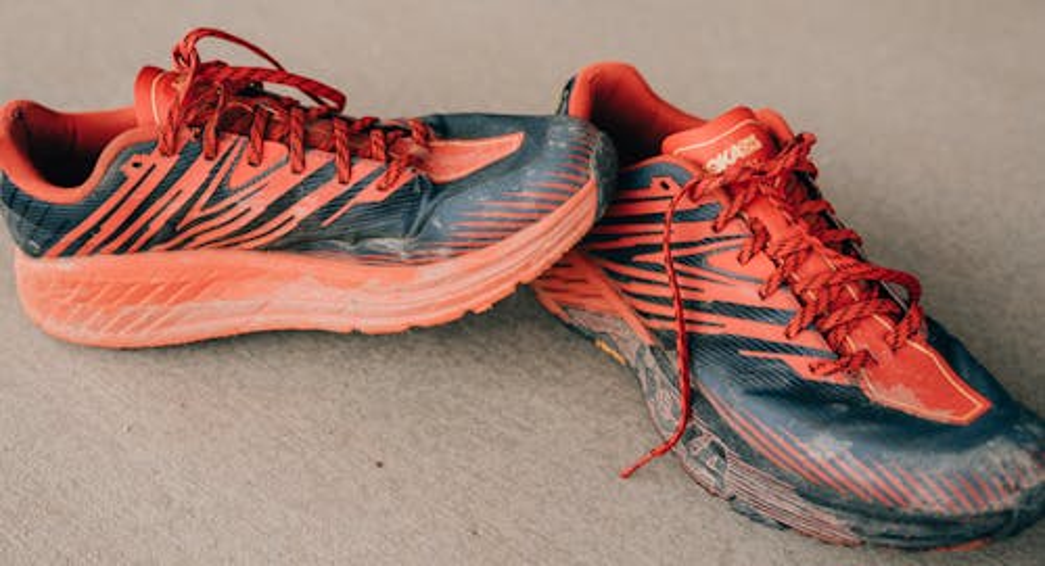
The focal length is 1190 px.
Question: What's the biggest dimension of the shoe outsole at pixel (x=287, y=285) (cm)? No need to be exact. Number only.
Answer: 28

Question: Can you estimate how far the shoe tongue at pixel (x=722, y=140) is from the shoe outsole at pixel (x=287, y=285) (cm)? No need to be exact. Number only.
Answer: 23

